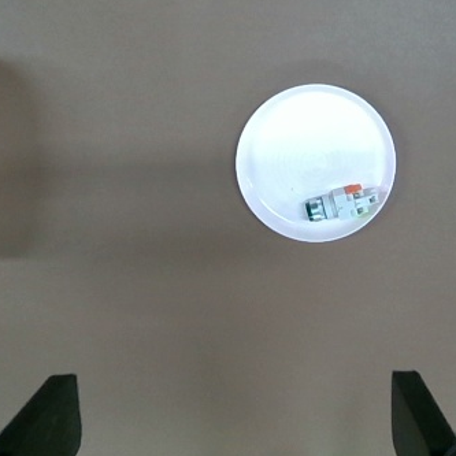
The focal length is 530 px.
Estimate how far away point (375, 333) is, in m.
0.669
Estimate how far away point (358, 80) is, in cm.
61.0
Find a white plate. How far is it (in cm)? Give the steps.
Position in the image: (317, 138)
Endpoints: (260, 219), (371, 107)
Apparent size = √((371 - 260)² + (219 - 107)²) = 158 px
Actual size ≈ 18.4 cm
Distance from the camera = focal length · actual size / apparent size = 530 · 18.4 / 158 = 61.7 cm
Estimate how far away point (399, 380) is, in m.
0.139
